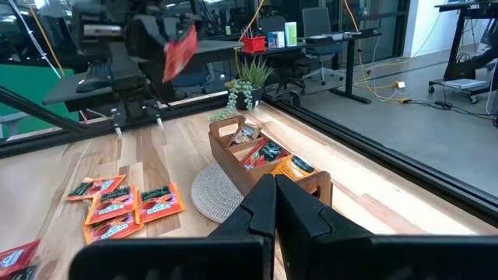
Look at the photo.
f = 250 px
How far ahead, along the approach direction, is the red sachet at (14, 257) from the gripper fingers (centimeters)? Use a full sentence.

The approach-axis offset between the TCP and the red sachet at (14, 257) is 13.9 cm.

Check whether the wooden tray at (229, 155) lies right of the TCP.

No.

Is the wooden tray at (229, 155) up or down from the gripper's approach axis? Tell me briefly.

Move the gripper down.

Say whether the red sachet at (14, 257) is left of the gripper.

Yes.

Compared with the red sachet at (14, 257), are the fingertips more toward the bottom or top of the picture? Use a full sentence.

The fingertips are nearer the top of the picture than the red sachet at (14, 257).

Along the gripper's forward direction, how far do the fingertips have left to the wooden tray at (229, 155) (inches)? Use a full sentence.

Along where the gripper points, the separation between its tips and the wooden tray at (229, 155) is 10.0 in.

